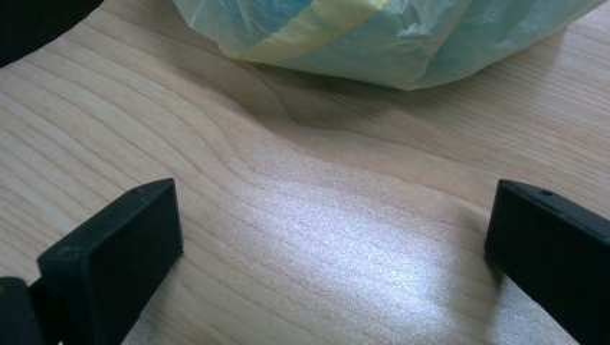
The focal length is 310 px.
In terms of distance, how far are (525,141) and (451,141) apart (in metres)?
0.028

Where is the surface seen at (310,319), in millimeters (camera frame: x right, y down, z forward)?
(2, 42, 88)

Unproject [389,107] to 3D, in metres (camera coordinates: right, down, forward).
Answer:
(0.033, -0.025, 0.120)

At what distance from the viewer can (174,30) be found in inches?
5.47

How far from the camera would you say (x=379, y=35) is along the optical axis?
0.276 feet

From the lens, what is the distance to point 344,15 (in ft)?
0.280

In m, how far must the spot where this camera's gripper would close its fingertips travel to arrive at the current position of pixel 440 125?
0.048

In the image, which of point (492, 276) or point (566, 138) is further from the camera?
point (566, 138)

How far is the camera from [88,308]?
0.179 ft

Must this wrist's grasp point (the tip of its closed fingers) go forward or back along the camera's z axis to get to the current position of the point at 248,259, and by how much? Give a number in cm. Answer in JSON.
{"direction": "back", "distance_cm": 1.7}

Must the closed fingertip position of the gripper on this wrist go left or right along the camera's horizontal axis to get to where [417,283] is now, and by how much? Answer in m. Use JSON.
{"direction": "right", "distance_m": 0.025}

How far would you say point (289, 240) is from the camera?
9.8cm

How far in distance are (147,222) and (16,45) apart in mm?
122

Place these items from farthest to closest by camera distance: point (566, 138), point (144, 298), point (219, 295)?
point (566, 138) > point (219, 295) > point (144, 298)

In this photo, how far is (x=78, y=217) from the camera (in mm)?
101

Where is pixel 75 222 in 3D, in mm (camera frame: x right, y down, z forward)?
(-74, 16, 100)

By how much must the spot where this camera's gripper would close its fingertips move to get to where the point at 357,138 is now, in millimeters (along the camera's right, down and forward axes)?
(10, -19, 1)

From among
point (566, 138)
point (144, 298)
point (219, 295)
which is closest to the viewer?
point (144, 298)

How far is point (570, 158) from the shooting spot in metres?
0.110

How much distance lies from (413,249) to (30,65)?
16.7cm

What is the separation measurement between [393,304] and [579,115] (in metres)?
0.102

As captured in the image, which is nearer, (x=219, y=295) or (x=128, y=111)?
(x=219, y=295)

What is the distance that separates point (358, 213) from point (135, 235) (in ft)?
0.210

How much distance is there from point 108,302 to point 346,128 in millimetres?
87

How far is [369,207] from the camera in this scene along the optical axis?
0.335 feet

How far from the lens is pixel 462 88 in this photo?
0.124 metres

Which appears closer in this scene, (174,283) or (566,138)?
(174,283)
